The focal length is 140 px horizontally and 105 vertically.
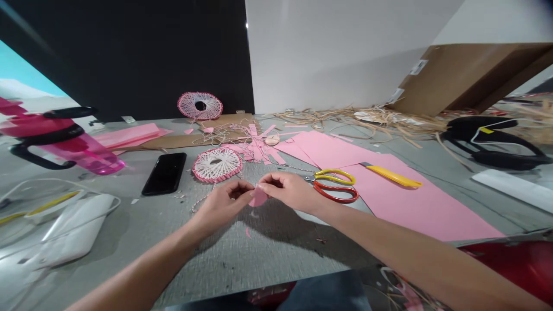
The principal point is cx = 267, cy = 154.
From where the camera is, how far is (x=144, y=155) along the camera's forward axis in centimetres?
48.2

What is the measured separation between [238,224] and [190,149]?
384 mm

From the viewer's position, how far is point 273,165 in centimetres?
42.1

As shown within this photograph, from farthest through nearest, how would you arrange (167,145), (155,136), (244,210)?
(155,136) → (167,145) → (244,210)

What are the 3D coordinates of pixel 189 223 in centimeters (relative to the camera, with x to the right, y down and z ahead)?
(-11.4, 13.3, 19.9)

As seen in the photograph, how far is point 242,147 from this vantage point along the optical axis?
1.644 ft

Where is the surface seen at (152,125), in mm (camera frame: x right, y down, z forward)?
(-568, -191, 677)

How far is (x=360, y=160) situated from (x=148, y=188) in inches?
24.37

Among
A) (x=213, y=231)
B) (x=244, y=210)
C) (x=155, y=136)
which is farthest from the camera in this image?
(x=155, y=136)

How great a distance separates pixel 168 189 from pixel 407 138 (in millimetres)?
885

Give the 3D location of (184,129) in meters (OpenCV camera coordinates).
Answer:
(-0.390, -0.158, 0.641)

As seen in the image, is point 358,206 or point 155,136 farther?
point 155,136

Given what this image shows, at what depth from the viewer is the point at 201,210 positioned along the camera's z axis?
0.688 ft

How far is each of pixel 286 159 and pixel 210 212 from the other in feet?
0.993

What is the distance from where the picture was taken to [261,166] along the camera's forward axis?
1.380 ft

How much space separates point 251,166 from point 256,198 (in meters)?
0.177

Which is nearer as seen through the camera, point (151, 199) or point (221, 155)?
point (151, 199)

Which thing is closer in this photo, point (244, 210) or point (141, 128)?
point (244, 210)

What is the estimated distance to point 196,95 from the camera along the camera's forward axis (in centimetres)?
64.6

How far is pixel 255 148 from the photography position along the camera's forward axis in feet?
1.635

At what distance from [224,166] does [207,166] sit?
0.053 meters

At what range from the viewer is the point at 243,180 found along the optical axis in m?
0.266

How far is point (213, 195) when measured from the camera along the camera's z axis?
0.228 meters
